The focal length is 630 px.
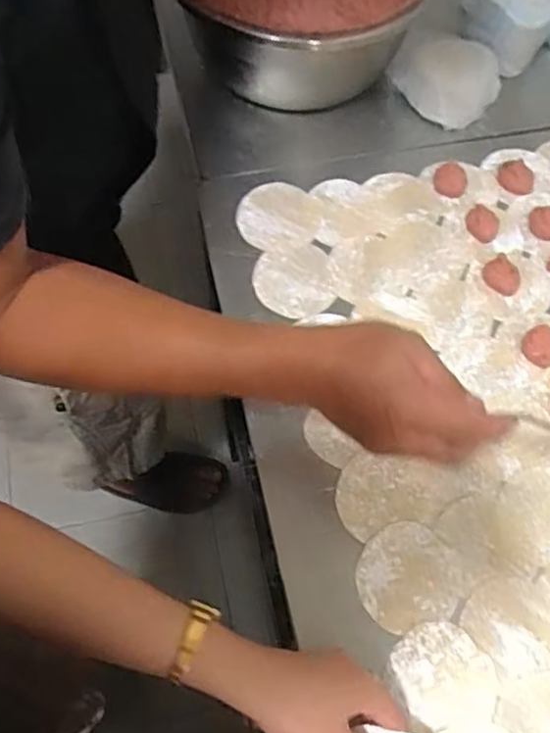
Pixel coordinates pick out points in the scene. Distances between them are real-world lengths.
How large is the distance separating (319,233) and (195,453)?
71.4cm

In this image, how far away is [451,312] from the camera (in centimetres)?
60.5

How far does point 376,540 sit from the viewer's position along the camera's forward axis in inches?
19.87

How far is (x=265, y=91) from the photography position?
0.678 meters

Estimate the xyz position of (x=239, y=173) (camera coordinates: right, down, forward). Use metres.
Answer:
(-0.036, -0.199, 0.661)

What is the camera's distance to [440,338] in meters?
0.593

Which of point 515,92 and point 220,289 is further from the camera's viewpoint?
point 515,92

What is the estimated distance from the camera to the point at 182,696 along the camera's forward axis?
971 mm

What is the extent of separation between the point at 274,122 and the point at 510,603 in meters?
0.530

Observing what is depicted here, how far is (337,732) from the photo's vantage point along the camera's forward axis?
1.237 ft

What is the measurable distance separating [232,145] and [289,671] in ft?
1.645

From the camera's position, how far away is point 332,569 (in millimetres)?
554

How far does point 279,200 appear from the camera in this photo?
643mm

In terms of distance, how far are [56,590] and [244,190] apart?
441mm

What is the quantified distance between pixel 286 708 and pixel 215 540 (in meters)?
0.886

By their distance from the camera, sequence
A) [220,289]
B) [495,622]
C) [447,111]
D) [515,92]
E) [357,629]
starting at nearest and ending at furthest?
1. [495,622]
2. [357,629]
3. [220,289]
4. [447,111]
5. [515,92]

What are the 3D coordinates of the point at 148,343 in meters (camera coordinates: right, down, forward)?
(-0.080, -0.015, 0.405)

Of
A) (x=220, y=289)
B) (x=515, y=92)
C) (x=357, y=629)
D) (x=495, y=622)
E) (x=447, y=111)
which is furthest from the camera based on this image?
(x=515, y=92)

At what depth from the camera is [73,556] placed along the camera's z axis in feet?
1.151

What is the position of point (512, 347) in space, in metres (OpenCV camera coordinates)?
(0.221, -0.018, 0.586)

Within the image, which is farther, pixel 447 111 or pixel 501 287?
pixel 447 111

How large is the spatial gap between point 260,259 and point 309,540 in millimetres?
268

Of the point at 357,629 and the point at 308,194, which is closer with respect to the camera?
the point at 357,629
